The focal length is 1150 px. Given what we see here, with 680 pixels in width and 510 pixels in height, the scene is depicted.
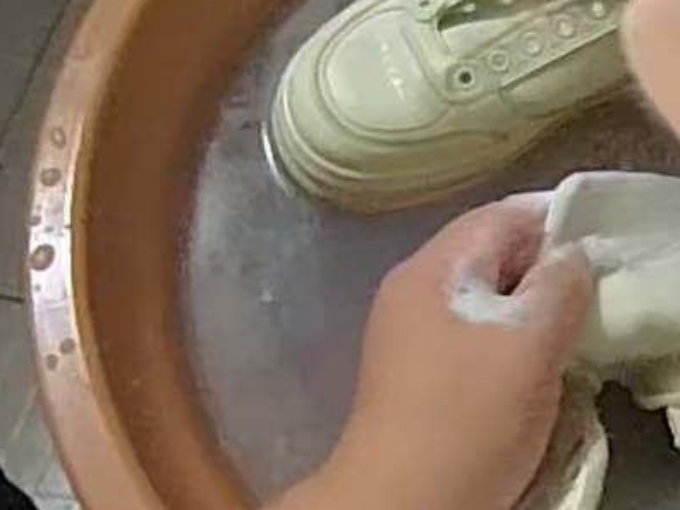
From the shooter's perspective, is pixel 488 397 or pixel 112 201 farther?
pixel 112 201

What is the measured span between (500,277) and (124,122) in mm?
214

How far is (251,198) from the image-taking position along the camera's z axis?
0.536 meters

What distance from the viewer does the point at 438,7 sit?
505mm

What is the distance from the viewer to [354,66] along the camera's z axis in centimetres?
50.6

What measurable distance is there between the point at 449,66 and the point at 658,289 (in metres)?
0.175

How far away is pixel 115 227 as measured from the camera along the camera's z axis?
489 millimetres

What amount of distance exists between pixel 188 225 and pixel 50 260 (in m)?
0.075

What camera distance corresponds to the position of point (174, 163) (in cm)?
52.4

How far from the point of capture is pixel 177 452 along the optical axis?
1.512ft

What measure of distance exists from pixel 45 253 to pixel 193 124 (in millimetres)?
100

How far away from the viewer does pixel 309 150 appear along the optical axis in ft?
1.657

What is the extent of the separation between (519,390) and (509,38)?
0.217 metres

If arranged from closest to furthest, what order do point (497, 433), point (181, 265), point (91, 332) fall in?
point (497, 433)
point (91, 332)
point (181, 265)

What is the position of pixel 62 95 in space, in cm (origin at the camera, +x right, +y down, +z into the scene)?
(-11.3, -6.7, 49.6)

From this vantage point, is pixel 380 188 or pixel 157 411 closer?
pixel 157 411

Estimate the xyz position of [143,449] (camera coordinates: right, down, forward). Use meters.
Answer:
(-0.070, 0.070, 0.448)

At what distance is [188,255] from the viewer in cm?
51.7

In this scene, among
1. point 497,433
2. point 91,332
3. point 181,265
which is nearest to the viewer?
point 497,433

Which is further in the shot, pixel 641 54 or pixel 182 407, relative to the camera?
pixel 182 407

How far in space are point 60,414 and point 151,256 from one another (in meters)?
0.090

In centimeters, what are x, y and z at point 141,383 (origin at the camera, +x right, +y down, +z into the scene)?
(-7.4, 4.8, 46.5)

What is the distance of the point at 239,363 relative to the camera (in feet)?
1.643
